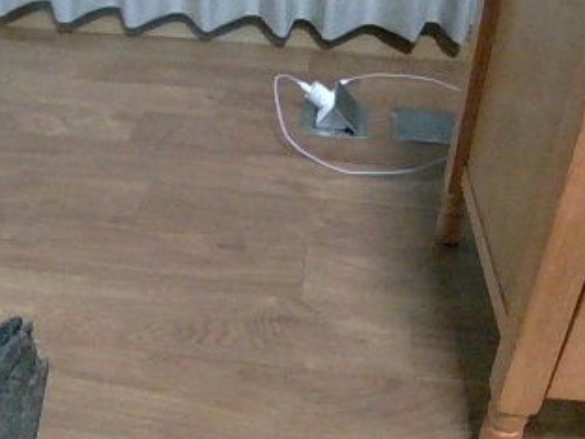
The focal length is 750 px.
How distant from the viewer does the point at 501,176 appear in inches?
29.25

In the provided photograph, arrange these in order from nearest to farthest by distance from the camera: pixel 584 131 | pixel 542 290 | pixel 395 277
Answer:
pixel 584 131
pixel 542 290
pixel 395 277

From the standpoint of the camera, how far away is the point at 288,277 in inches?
38.05

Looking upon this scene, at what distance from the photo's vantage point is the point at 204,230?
1.04 m

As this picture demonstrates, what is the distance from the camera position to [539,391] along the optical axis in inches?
25.97

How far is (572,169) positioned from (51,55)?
1.22 metres

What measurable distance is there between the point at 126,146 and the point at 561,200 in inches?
32.54

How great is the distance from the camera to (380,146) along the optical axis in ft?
4.12

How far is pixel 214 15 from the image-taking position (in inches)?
62.45

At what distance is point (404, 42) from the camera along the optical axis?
162.4 cm

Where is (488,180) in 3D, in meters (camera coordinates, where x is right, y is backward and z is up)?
(0.210, -0.807, 0.042)

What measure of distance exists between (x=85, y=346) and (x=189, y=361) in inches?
4.85

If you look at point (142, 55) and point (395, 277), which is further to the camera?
point (142, 55)

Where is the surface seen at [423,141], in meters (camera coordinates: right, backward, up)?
(0.222, -1.277, 0.134)

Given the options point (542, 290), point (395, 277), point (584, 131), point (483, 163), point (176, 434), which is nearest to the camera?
point (584, 131)

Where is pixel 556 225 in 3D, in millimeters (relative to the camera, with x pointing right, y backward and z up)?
(192, -550, -4)

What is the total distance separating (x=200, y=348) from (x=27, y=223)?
34.7 cm

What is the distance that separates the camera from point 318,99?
1328mm

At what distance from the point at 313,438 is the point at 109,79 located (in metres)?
0.90

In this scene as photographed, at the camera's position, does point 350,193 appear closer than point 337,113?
Yes

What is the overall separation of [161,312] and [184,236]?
0.15 metres

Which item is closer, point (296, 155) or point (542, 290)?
point (542, 290)

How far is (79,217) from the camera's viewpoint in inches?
41.23
